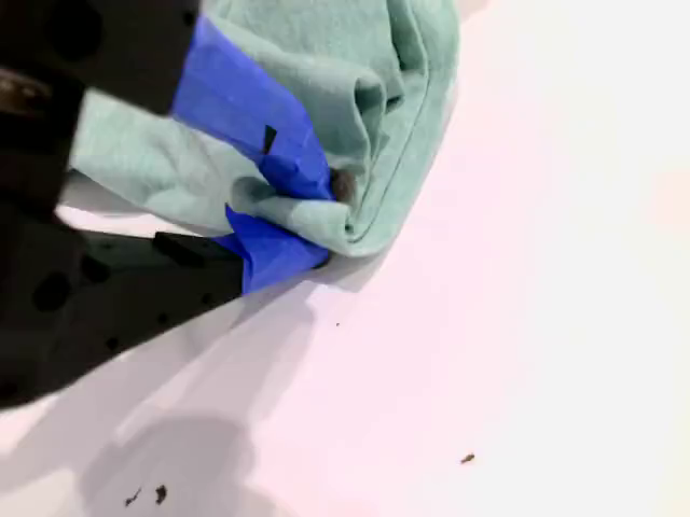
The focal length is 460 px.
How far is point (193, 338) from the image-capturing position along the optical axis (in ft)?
0.50

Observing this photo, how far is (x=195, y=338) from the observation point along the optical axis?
0.15 m

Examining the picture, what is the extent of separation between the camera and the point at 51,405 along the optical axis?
147 mm

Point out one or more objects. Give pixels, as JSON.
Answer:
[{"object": "white table", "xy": [539, 270]}]
